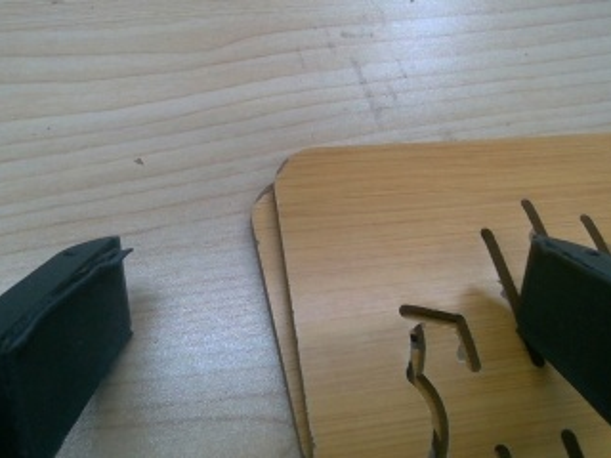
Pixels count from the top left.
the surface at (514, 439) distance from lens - 8.8 centimetres.
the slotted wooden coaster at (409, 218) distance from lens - 11.0 centimetres.
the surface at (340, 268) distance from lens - 10.1 centimetres.
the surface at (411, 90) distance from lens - 14.5 centimetres.
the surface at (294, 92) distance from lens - 13.8 centimetres.
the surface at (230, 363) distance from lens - 9.6 centimetres.
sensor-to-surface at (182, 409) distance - 9.0 centimetres.
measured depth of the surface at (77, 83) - 12.9 centimetres.
